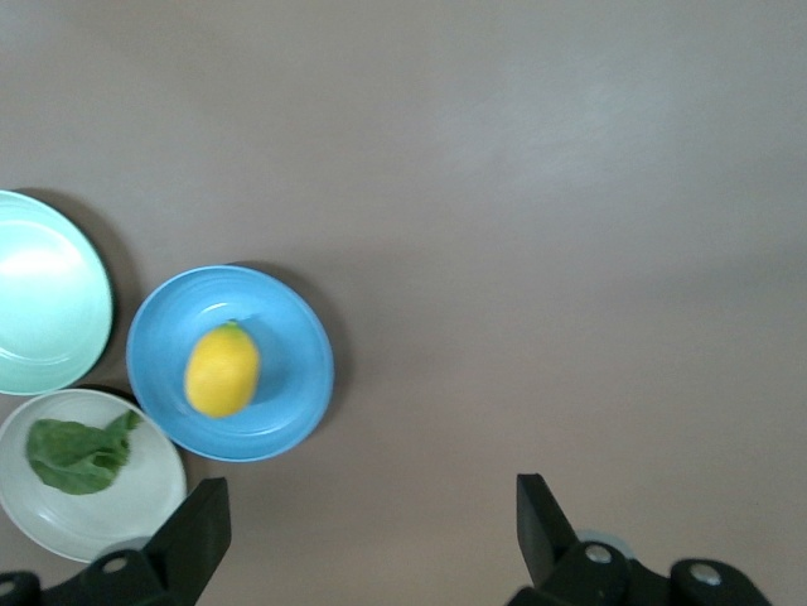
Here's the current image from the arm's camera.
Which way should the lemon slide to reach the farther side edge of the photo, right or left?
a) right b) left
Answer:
a
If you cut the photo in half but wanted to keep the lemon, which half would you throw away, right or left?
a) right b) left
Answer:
a
